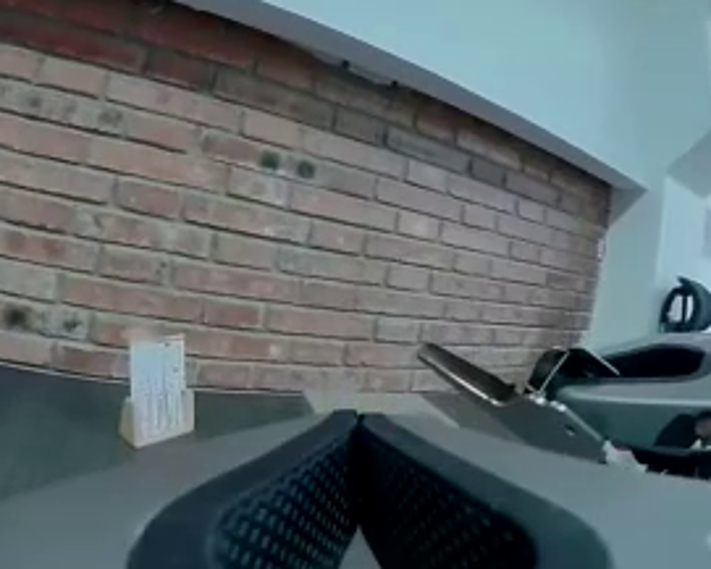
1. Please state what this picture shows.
The picture shows the dark, textured fingers of a gripper above a grey surface, with a printed card in a small stand and some dark and metallic equipment in front of a brick wall.
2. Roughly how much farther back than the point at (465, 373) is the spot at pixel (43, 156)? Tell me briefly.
27.2 centimetres farther.
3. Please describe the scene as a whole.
A gripper with two dark, textured fingers points towards a red brick wall beneath a pale overhanging surface. A white printed card stands in a light-coloured holder on the left. On the right there is a collection of dark, grey and metallic equipment.
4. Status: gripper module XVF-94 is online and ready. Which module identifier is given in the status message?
XVF-94
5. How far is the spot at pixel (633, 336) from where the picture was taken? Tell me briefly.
Maybe 108.3 centimetres.
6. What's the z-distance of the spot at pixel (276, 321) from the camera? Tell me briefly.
That's 75.0 centimetres.
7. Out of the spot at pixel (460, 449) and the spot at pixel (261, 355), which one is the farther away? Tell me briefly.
It would be the spot at pixel (261, 355).
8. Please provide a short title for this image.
Gripper Facing a Brick Wall
